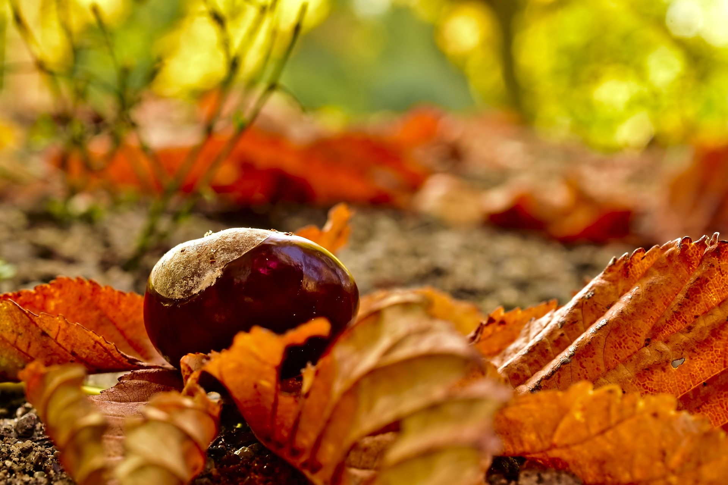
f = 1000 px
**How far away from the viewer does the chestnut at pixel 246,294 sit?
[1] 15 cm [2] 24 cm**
[1] 15 cm

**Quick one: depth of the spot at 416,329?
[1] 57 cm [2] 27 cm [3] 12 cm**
[3] 12 cm

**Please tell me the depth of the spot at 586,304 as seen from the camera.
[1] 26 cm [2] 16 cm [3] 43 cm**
[2] 16 cm

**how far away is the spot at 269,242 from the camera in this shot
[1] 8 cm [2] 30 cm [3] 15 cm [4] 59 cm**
[3] 15 cm

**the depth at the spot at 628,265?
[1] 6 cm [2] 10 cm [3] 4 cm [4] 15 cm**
[4] 15 cm

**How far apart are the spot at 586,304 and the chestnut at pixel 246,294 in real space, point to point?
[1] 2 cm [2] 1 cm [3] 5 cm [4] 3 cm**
[3] 5 cm

